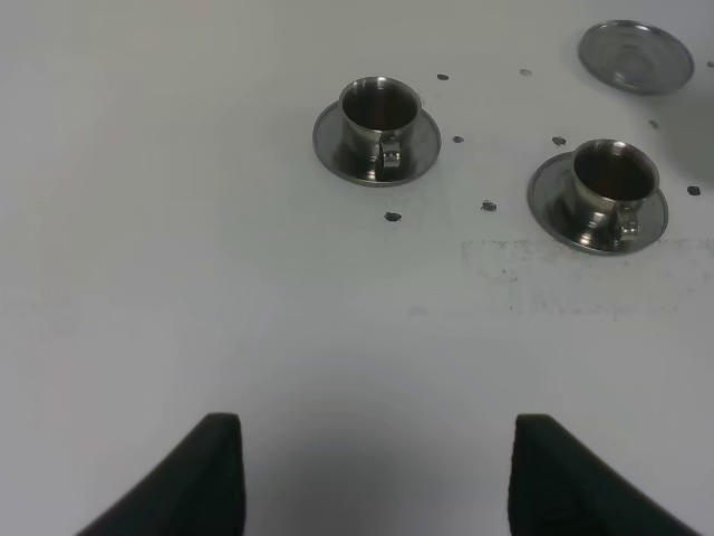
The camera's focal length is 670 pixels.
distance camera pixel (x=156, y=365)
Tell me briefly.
Close to 40.4 cm.
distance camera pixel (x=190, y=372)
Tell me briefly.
Close to 40.3 cm.
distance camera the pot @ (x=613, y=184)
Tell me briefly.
Close to 46.7 cm.
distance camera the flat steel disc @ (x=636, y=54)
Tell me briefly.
Close to 60.9 cm.
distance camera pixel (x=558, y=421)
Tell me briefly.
Close to 39.8 cm.
